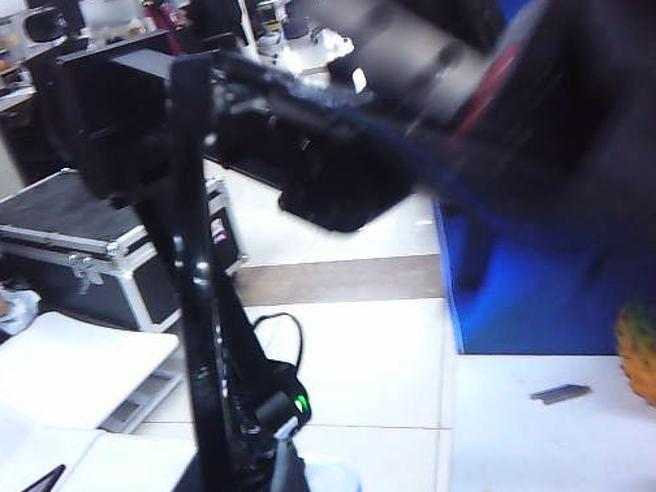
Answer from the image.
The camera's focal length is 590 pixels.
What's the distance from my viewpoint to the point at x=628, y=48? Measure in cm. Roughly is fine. It's 13 cm away.
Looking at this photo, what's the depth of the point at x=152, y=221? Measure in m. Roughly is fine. That's 0.48 m.
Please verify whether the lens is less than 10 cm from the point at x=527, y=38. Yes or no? No
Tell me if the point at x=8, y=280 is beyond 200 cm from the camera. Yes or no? Yes
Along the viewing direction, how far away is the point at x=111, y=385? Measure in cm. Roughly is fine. 219 cm from the camera.
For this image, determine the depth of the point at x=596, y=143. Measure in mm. Depth: 131 mm.
